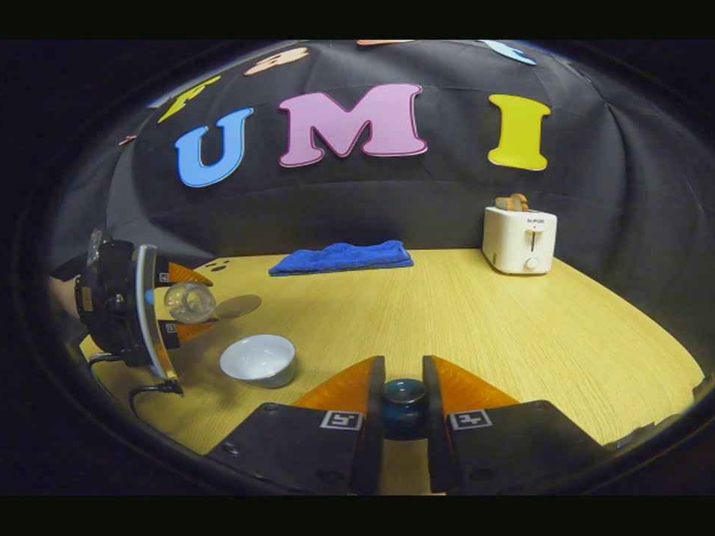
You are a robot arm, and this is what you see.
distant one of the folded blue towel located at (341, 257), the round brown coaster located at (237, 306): folded blue towel
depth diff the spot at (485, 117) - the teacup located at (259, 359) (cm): 19
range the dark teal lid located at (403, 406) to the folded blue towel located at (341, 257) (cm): 56
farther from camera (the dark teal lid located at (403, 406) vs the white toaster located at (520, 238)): white toaster
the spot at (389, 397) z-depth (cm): 10
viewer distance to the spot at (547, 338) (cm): 23
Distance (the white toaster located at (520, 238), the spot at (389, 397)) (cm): 46
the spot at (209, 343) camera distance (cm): 32
